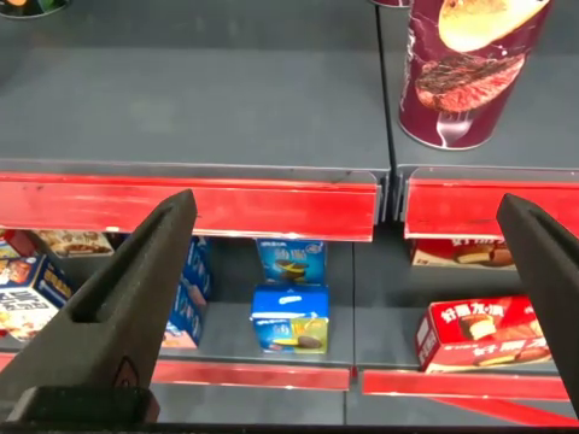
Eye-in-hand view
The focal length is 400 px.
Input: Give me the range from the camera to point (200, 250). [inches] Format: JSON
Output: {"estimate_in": 24.4}
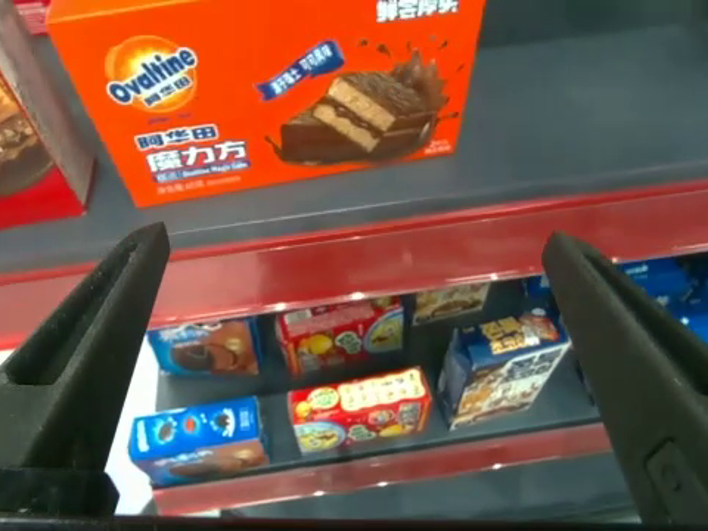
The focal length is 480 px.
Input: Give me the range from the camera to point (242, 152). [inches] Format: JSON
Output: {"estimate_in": 9.3}
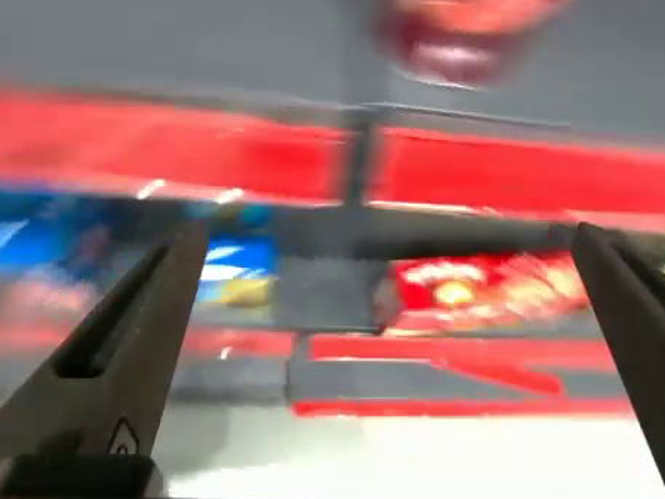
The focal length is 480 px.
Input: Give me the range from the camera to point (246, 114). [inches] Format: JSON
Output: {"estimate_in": 8.5}
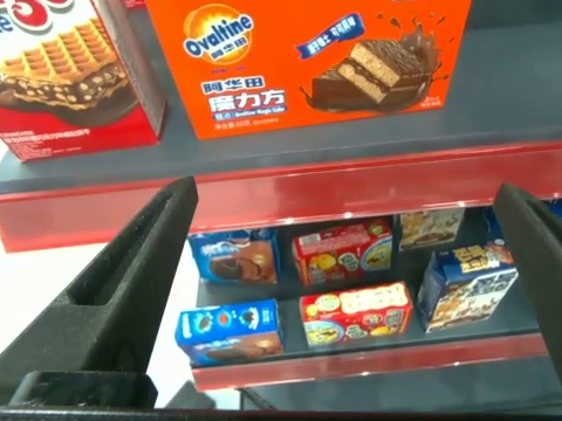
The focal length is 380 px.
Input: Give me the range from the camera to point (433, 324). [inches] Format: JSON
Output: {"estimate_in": 21.1}
